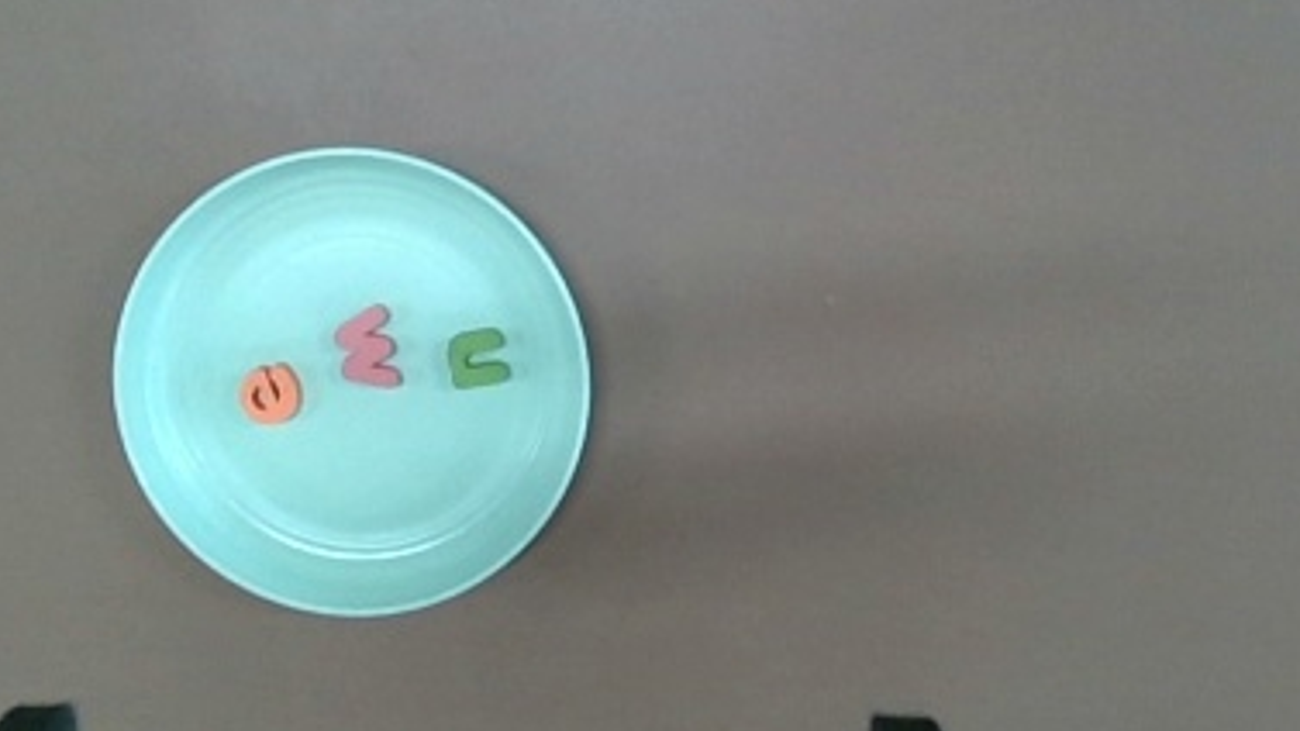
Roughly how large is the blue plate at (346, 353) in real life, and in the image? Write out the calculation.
Physical size ≈ 19.7 cm
Opposite edges: (115, 382), (587, 382)
Apparent size = 587 - 115 = 472 px
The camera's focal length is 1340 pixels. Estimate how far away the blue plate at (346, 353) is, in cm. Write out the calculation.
Depth = focal length · physical size / apparent size = 1340 · 19.7 / 472 = 55.9 cm
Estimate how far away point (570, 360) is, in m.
0.553
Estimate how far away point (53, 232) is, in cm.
57.4
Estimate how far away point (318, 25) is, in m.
0.559
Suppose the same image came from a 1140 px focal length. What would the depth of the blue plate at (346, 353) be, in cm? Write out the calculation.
Depth = focal length · physical size / apparent size = 1140 · 19.7 / 472 = 47.6 cm
